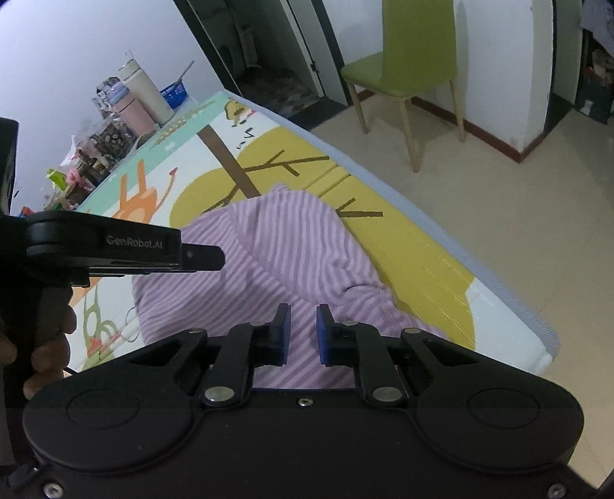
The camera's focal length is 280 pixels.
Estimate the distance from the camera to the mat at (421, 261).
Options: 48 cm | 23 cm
23 cm
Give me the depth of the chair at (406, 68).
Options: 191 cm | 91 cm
91 cm
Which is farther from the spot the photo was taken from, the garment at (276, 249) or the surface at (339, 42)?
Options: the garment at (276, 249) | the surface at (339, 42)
the surface at (339, 42)
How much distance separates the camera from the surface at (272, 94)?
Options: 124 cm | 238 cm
238 cm
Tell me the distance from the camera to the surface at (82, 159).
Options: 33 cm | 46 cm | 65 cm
65 cm
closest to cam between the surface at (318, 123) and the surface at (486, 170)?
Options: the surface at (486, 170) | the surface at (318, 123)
the surface at (486, 170)
